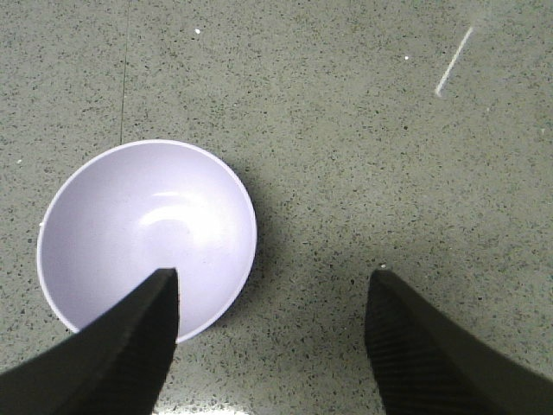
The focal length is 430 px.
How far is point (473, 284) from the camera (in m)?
0.313
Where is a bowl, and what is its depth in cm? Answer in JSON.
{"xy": [148, 234], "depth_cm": 31.2}
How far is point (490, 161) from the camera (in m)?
0.349
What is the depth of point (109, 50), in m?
0.388
